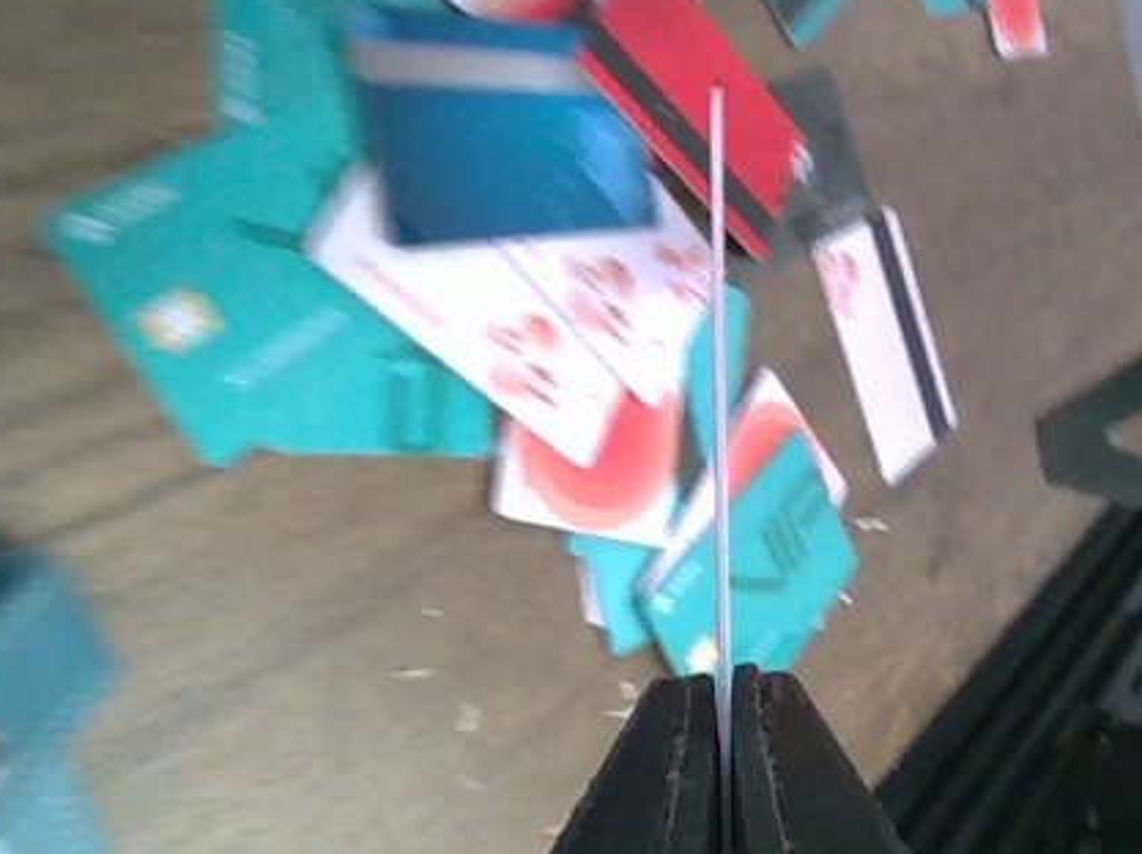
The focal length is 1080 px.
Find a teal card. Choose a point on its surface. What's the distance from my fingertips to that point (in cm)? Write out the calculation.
Where the fingertips would meet: pixel (724, 737), depth ≈ 9.5 cm
Teal card: pixel (253, 348), depth ≈ 20.9 cm
Ahead = object depth - fingertip depth = 20.9 - 9.5 = 11.4 cm
Right of the fingertips ≈ -9.1 cm
Down from the fingertips ≈ -3.4 cm
Total distance = sqrt(ahead^2 + right^2 + down^2) = sqrt(11.4^2 + (-9.1)^2 + (-3.4)^2) = 15.0 cm
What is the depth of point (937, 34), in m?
0.43
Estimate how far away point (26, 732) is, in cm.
15.3
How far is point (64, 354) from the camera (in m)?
0.18
